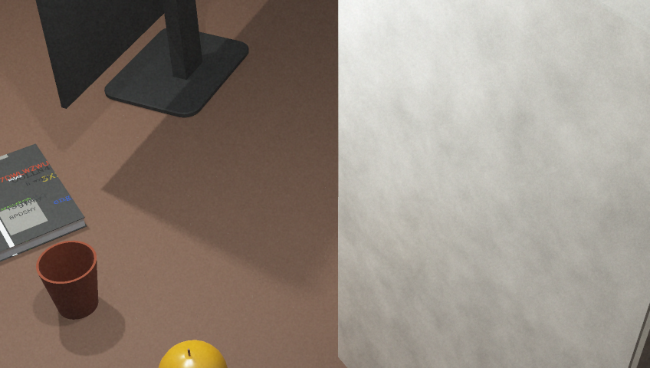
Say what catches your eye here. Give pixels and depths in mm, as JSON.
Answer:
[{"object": "monitor", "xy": [152, 70], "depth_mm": 1548}]

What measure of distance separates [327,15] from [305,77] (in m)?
0.196

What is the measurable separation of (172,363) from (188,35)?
0.640 metres

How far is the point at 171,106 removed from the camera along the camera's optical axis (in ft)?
4.831

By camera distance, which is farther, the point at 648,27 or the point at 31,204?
the point at 31,204

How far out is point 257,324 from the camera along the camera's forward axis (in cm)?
115.5

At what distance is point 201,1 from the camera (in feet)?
5.671

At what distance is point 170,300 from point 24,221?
9.74 inches

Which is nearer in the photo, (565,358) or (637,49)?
(637,49)

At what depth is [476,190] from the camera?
2.412 feet

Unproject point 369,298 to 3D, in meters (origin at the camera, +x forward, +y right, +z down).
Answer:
(0.978, 0.047, 0.119)

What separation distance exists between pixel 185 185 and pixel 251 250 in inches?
6.53

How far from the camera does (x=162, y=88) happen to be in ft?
4.953

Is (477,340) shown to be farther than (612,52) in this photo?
Yes

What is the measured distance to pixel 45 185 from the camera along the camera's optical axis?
132.4 centimetres

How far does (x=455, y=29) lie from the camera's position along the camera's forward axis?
2.220 feet

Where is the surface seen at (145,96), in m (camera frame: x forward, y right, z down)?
(1.494, -0.286, -0.140)

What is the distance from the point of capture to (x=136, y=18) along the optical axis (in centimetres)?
138.7
